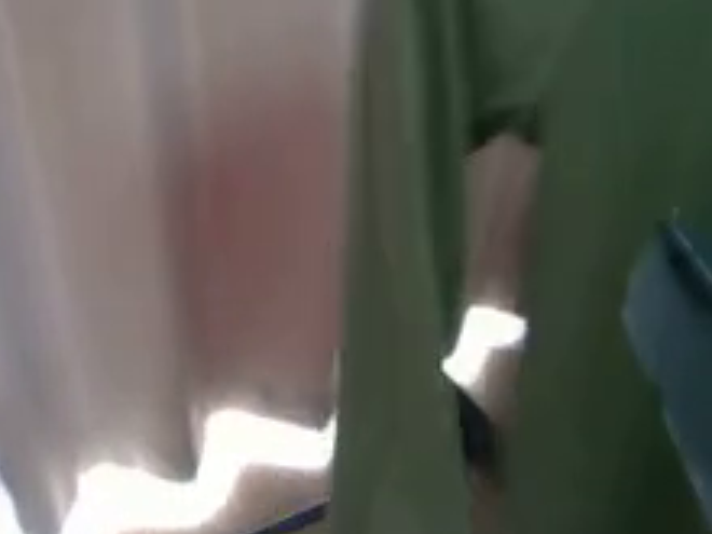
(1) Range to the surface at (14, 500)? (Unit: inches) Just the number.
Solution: 41.8
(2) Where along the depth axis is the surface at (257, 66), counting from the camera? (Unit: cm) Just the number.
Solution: 90.9
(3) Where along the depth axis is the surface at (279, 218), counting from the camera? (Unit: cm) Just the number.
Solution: 104.7
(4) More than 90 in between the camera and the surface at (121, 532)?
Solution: Nope.
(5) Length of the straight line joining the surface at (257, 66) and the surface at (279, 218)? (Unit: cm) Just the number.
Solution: 18.5
